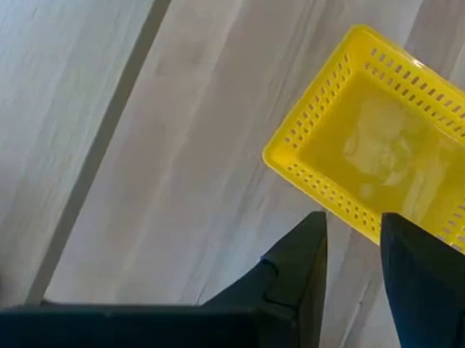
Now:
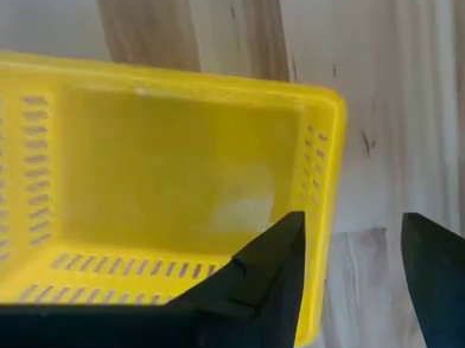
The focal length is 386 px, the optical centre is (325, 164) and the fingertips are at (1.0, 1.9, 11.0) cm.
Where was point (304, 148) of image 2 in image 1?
out of view
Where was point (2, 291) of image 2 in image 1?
[281, 160]
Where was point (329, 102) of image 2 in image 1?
out of view
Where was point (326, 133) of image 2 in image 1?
out of view
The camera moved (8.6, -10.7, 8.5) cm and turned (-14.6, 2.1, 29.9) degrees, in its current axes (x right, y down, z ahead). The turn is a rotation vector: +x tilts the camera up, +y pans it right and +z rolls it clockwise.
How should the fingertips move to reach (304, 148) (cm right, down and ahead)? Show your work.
Same point in image 1: out of view, so can't triangulate
Estimated depth ≈ 20.0 cm
Right of the camera = (x − centre x) × depth / focal length = (304 − 325) × 20.0 / 386 = -1.1 cm
Down from the camera = (y − centre y) × depth / focal length = (148 − 164) × 20.0 / 386 = -0.8 cm
Offset = (right, down, depth) − fingertips = (-1.1, -0.8, 20.0) − (1.0, 1.9, 11.0) = (-2.1, -2.7, 9.0) cm
Between the fingers? no
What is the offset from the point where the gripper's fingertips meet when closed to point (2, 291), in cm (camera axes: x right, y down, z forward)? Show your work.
Same point in image 1: (281, 160)
Lens distortion: small
Without the rotation = (281, 160) rotated by (14.6, -2.1, -29.9) degrees = (244, 91)
Parallax in x = 244 − 2 = 242 px
Pixels from centre = 244 − 325 = -81 px
Depth = (focal length × move right − pixels from centre × move ahead) / parallax = (386 × 8.6 − (-81) × 8.5) / 242 = (3319.6 − (-688.5)) / 242 = 4008.1 / 242 = 16.6 cm
Right of the camera ≈ -14.1 cm
Down from the camera ≈ 5.6 cm
Offset = (right, down, depth) − fingertips = (-14.1, 5.6, 16.6) − (1.0, 1.9, 11.0) = (-15.1, 3.7, 5.6) cm
Between the fingers? no
